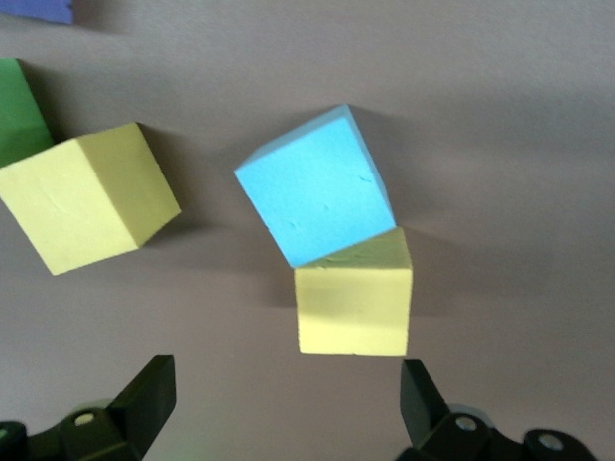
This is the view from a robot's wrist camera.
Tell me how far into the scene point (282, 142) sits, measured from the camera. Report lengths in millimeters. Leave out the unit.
196
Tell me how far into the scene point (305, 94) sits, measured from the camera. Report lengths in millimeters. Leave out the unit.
224
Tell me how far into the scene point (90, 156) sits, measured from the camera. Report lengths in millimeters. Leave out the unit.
195
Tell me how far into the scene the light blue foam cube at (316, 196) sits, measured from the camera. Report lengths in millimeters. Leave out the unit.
185
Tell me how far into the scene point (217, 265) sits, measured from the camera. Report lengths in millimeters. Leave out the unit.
278
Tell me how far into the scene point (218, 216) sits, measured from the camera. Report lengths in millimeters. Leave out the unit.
262
